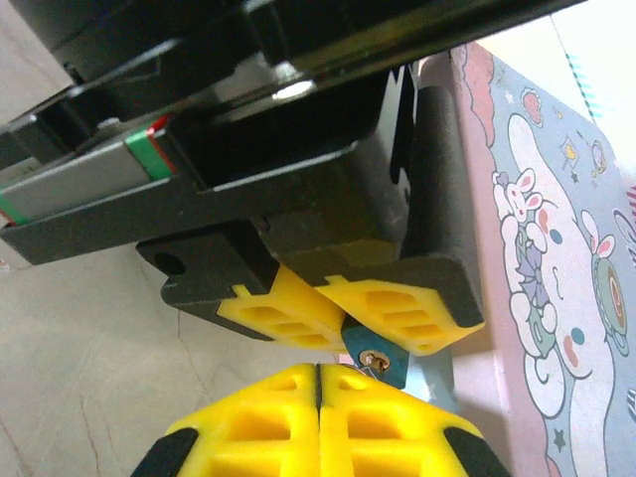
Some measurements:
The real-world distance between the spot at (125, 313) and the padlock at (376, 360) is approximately 7.9 cm.
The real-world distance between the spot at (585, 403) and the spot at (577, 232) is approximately 6.4 cm.
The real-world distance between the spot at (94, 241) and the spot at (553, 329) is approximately 12.6 cm.
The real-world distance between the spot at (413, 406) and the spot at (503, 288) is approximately 5.6 cm.
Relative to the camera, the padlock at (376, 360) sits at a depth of 10.0 cm.
